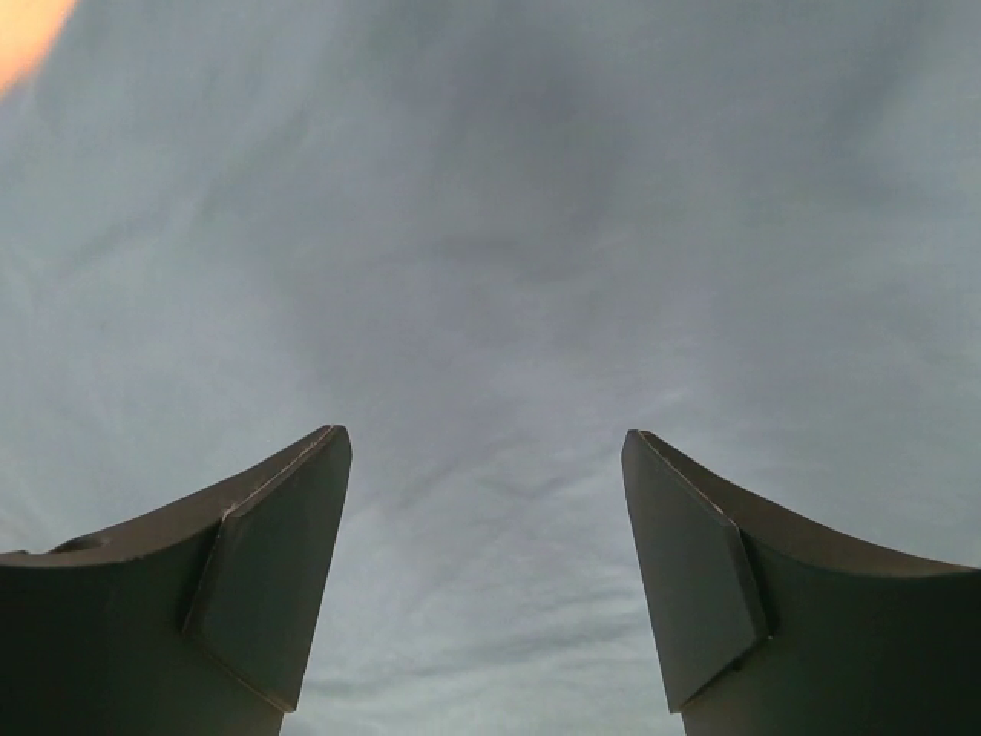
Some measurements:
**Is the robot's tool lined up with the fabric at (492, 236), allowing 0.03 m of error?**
yep

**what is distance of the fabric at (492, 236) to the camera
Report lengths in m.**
0.23 m

